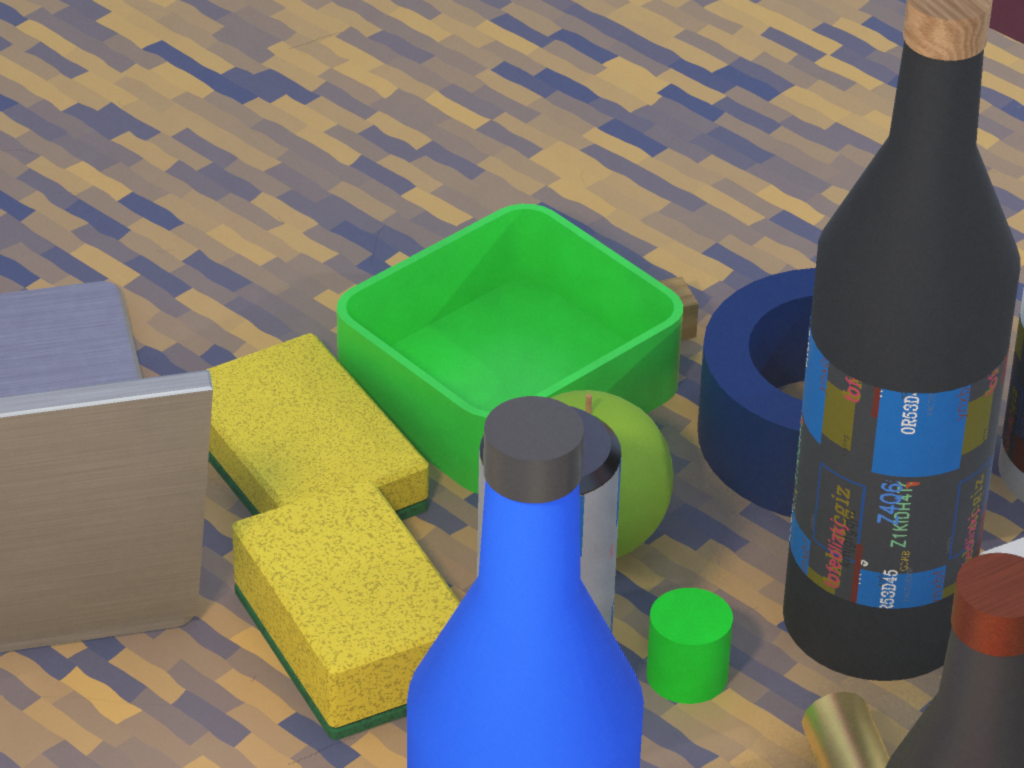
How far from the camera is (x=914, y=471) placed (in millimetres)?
1316

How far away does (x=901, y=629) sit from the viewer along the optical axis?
136.9 centimetres

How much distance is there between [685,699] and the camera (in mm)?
1374

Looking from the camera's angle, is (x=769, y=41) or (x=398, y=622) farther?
(x=769, y=41)

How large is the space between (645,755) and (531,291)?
0.955ft

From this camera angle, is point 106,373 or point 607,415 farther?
point 106,373

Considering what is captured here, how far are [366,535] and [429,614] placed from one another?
0.172 ft

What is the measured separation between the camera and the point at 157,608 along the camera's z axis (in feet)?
4.538

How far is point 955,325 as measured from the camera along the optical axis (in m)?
1.272

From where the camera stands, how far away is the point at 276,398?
1.473 meters

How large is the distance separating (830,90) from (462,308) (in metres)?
0.254

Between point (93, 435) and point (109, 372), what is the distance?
0.274 m

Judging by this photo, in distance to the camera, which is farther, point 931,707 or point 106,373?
point 106,373

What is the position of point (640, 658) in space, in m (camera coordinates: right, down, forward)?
(0.052, 0.110, 1.394)

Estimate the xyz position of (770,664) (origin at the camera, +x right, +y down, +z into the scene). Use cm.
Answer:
(10.4, 11.3, 139.3)

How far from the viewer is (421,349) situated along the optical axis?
1538mm

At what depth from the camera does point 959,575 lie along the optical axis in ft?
3.594

